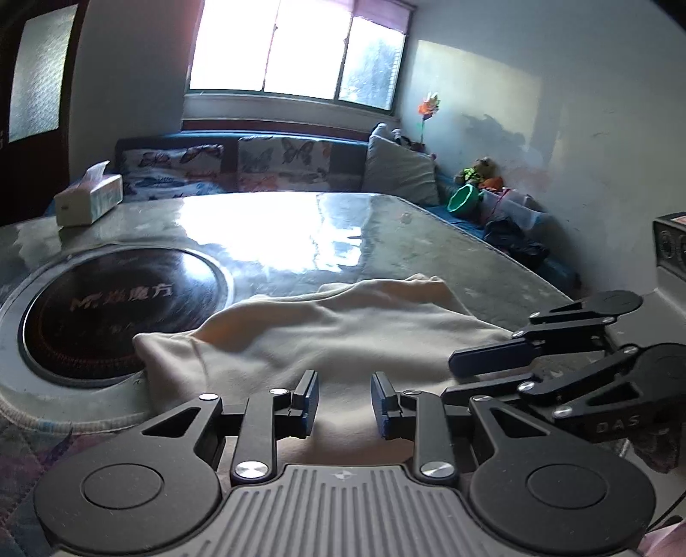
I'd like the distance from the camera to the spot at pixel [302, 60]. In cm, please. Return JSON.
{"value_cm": 224.9}
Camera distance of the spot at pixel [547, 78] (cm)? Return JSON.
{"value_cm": 146.3}
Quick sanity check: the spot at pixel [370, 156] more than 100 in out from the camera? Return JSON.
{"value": false}
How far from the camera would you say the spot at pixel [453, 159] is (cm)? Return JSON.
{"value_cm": 238.5}
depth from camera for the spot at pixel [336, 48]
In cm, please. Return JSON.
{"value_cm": 229.8}
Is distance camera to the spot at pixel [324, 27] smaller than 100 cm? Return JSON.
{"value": false}
